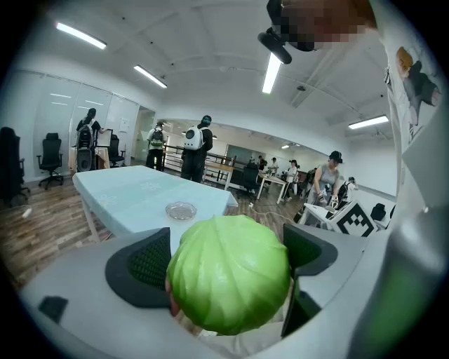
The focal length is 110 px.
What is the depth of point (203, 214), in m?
0.571
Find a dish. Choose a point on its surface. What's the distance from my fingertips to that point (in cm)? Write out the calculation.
Where the fingertips would meet: pixel (232, 226), depth ≈ 11.0 cm
Dish: pixel (182, 210), depth ≈ 52.0 cm
Forward = object depth − fingertip depth = 52.0 − 11.0 = 41.0 cm
Right of the fingertips ≈ -23.4 cm
Down from the fingertips ≈ 11.9 cm
Distance = √(forward² + right² + down²) = √(41.0² + (-23.4)² + 11.9²) = 48.7 cm
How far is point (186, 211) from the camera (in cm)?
52.7
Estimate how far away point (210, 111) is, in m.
3.541
